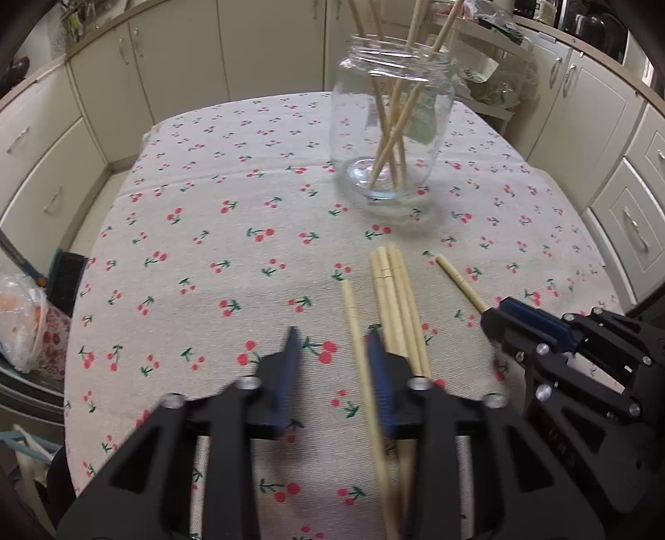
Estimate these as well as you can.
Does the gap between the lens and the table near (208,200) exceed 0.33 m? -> nope
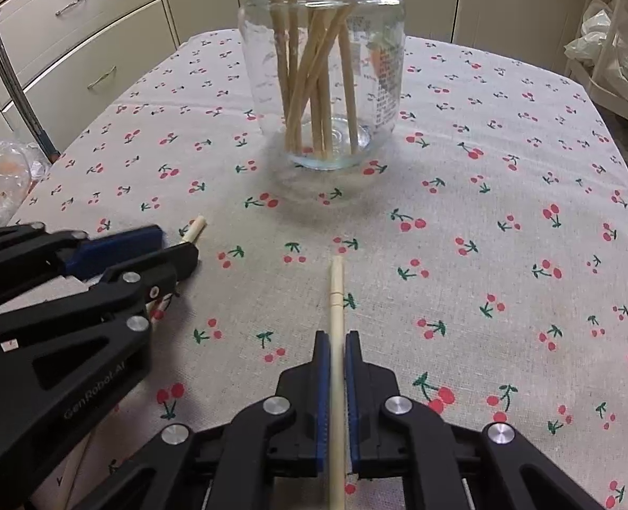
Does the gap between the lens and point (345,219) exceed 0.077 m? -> yep
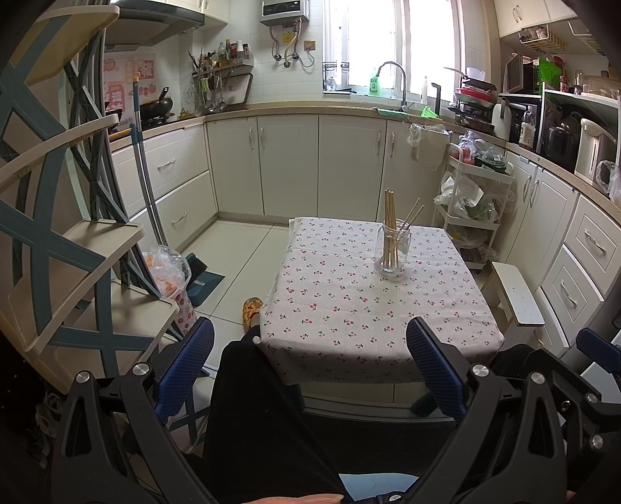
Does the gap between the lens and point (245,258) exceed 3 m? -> nope
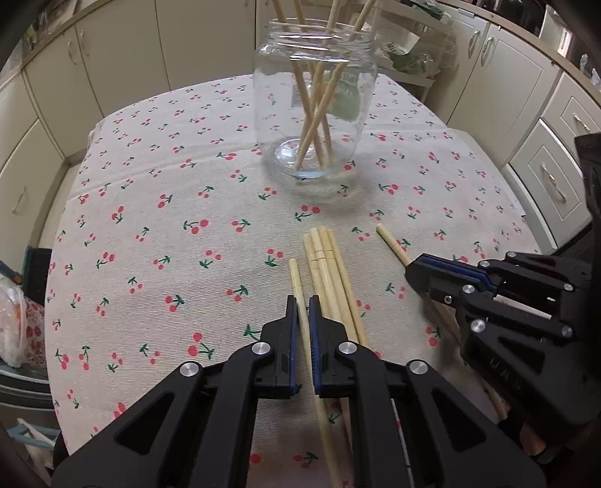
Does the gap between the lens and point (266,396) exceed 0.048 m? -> yep
